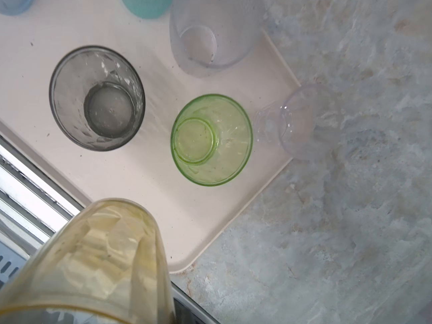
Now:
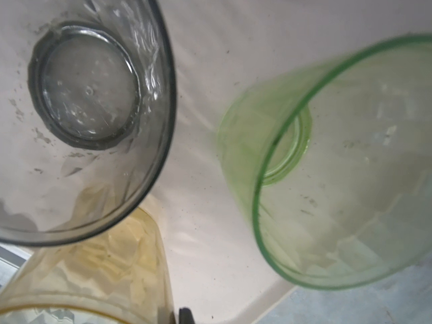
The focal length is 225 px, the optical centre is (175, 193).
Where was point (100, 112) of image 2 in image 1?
[114, 120]
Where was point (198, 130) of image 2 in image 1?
[162, 134]
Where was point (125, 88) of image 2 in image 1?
[127, 110]
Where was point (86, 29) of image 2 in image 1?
[113, 85]
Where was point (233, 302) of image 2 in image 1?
[184, 245]
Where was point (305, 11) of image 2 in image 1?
[210, 85]
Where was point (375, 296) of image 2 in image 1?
[278, 253]
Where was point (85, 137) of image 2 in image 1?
[106, 132]
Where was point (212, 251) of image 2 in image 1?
[170, 206]
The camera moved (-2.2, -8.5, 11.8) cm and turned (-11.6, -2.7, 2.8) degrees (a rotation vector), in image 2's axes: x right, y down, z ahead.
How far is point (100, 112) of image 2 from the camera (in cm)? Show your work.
Same point in image 1: (114, 120)
Lens distortion: small, but non-square pixels can throw off triangulation
Depth ≈ 12.6 cm
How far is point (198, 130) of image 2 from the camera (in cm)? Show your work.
Same point in image 1: (162, 134)
Lens distortion: small
Without the rotation = (162, 134) rotated by (11.6, 2.7, -2.8) degrees = (168, 83)
Parallax in y = 83 - 130 = -47 px
Pixels from centre = 83 - 193 = -110 px
Depth = (focal length · move down - pixels from centre · move ahead) / parallax = (225 · (-8.5) - (-110) · 11.8) / (-47) = (-1912.5 - (-1298)) / (-47) = -614.5 / (-47) = 13.1 cm
